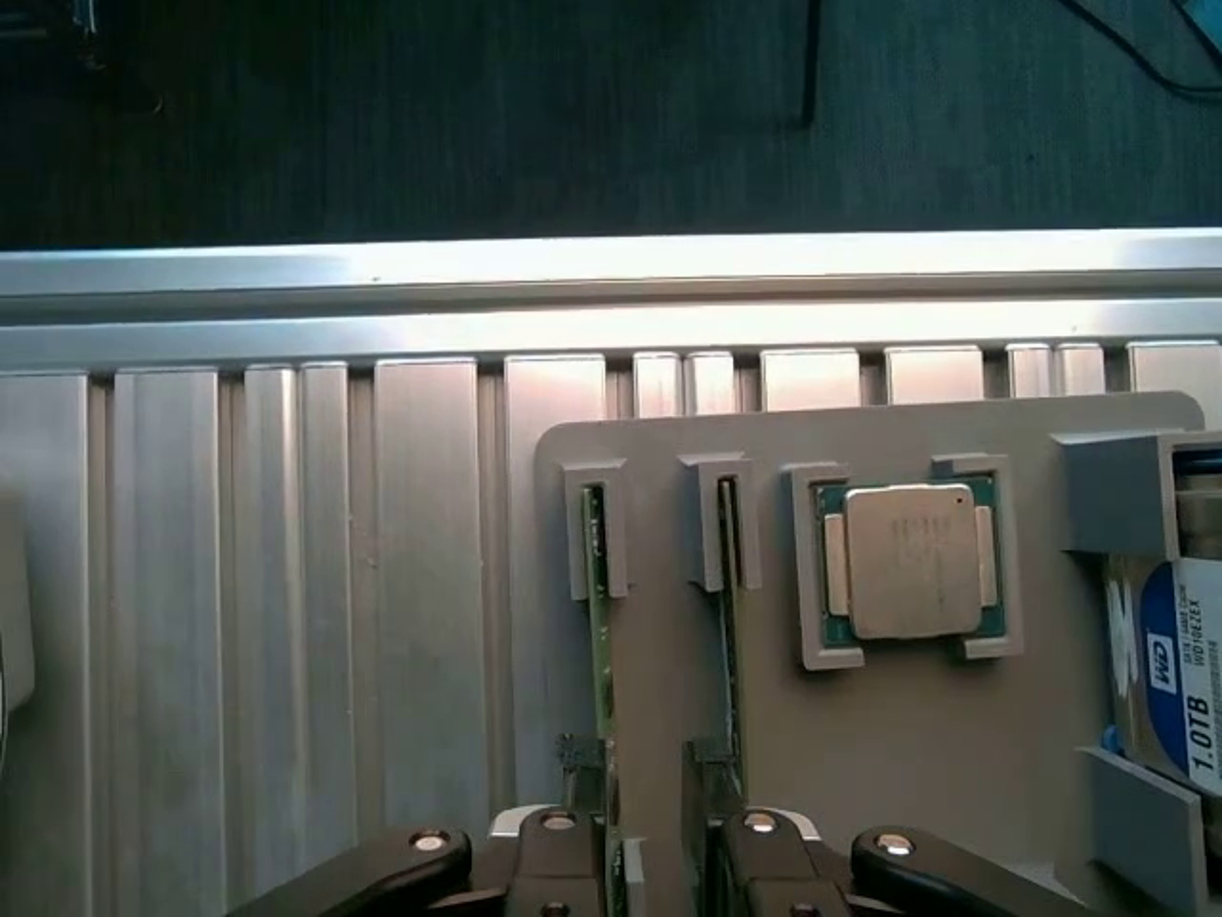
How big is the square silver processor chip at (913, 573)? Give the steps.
Real span ≈ 4.3 cm
Opposite edges: (909, 485), (916, 636)
Span in pixels = √((916 - 909)² + (636 - 485)²) = 151 px
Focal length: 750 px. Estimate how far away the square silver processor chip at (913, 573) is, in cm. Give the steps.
Depth = focal length × real span / span in pixels = 750 × 4.3 / 151 = 21.4 cm
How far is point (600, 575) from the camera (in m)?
0.205
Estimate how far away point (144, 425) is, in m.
0.228
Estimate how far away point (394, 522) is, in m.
0.230
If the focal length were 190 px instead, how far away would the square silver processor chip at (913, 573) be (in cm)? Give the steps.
Depth = focal length × real span / span in pixels = 190 × 4.3 / 151 = 5.4 cm
